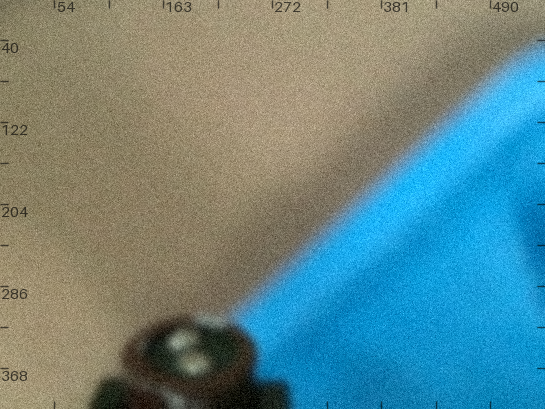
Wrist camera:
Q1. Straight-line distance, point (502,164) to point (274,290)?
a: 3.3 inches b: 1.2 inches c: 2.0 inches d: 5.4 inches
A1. a: 3.3 inches

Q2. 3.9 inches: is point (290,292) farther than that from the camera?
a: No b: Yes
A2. b: Yes

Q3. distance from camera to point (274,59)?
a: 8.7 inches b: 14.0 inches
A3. a: 8.7 inches

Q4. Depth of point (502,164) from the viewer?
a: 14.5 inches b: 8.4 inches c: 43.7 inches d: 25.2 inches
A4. b: 8.4 inches

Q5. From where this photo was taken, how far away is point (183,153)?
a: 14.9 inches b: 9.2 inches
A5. b: 9.2 inches

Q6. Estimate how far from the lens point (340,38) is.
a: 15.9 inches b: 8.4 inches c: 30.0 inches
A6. b: 8.4 inches

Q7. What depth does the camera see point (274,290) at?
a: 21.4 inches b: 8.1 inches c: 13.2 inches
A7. b: 8.1 inches

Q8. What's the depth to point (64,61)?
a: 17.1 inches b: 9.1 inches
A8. b: 9.1 inches

